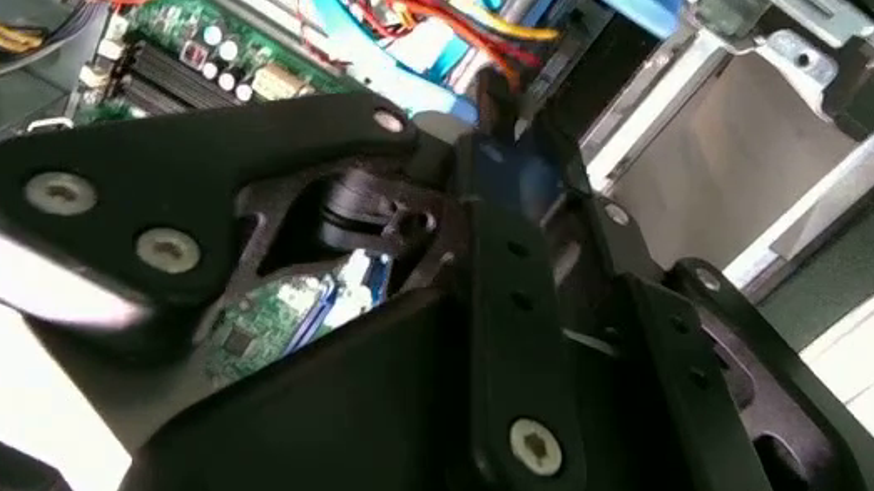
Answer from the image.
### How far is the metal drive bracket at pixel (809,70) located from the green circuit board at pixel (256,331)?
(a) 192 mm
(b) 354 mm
b

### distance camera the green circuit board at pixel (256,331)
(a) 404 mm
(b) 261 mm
a

